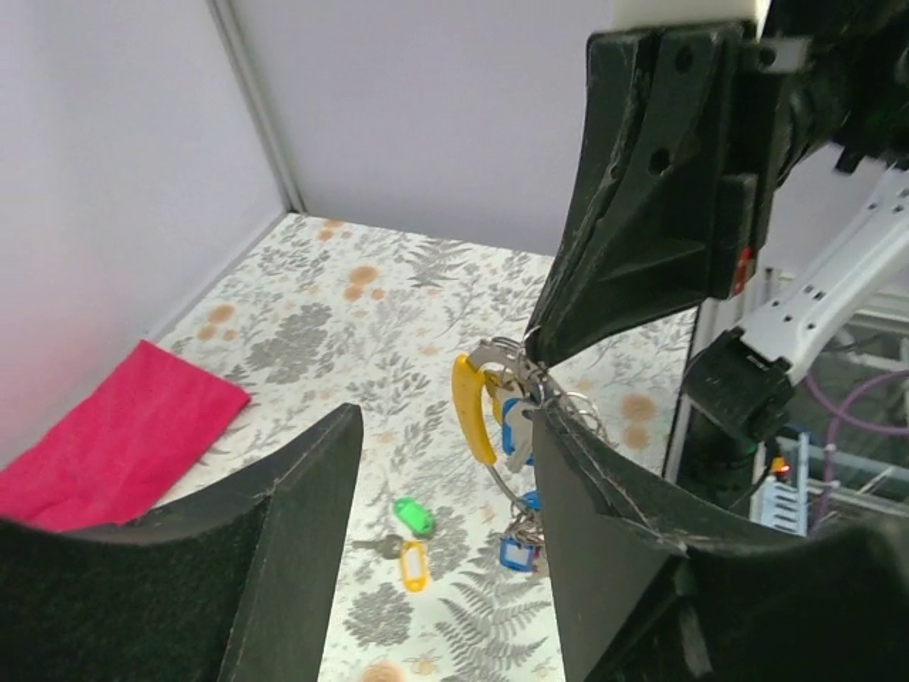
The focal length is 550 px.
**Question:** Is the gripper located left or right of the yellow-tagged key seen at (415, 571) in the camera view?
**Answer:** right

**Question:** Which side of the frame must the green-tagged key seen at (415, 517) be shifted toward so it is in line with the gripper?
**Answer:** right

